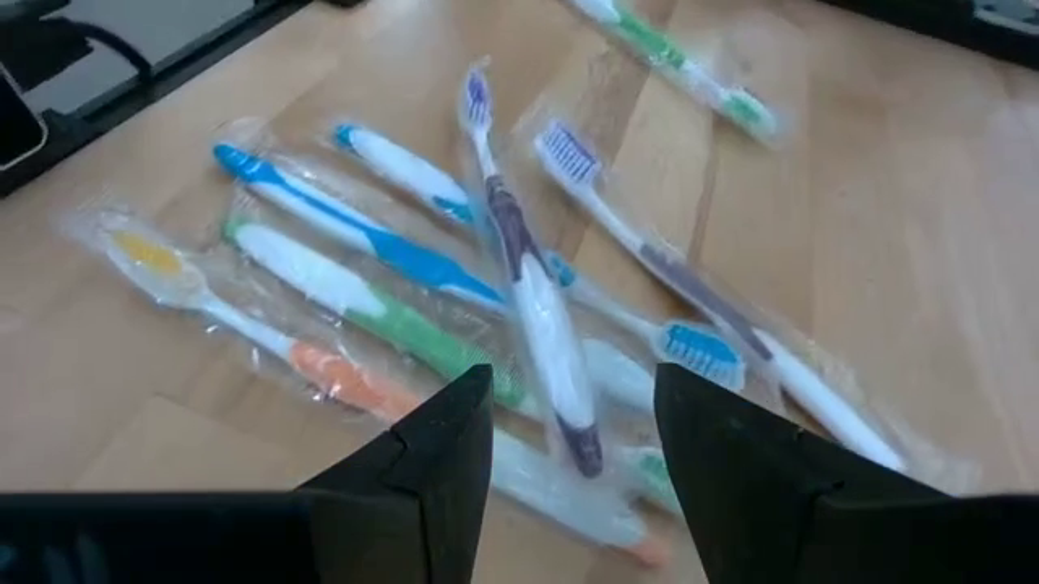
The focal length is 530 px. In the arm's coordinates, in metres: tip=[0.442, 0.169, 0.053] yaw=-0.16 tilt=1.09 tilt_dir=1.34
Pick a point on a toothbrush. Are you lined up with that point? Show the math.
Toothbrush: pixel (333, 218)
Going straight down, the gripper lands at: (540, 462)
Gap right in the picture ≈ -0.072 m
Gap up in the picture ≈ 0.082 m
Picture right, in the arm's axes = (cos(yaw), sin(yaw)) = (cos(-0.16), sin(-0.16)) = (0.987, -0.159)
Picture up, in the arm's axes = (-sin(yaw), cos(yaw)) = (0.159, 0.987)
Move = gap right * picture right + gap up * picture up = -0.072 * (0.987, -0.159) + 0.082 * (0.159, 0.987) = (-0.058, 0.092) m
Goal = tip + move = (0.442, 0.169) + (-0.058, 0.092) = (0.384, 0.261) m
Length of the move = sqrt((-0.058)^2 + 0.092^2) = 0.109 m
Lined up (within 0.02 m)? 0.109 >= 0.02, so no
